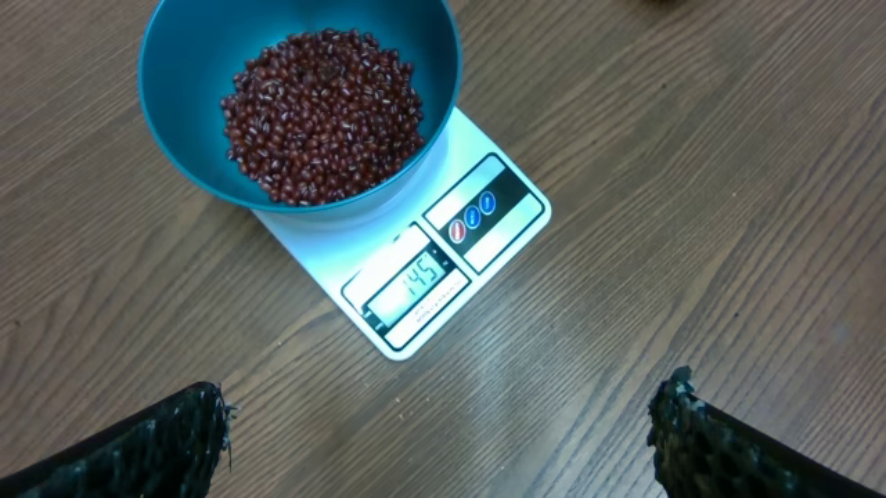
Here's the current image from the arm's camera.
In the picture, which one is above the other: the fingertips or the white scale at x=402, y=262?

the white scale at x=402, y=262

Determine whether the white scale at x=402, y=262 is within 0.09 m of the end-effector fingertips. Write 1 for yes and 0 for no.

0

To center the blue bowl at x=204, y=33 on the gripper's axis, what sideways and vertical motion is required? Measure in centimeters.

left: 14.2 cm / up: 7.1 cm

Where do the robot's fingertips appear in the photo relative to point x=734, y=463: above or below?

above

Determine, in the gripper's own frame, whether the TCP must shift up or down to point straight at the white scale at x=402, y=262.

down

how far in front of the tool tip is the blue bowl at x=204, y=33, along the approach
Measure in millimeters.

about 222 mm

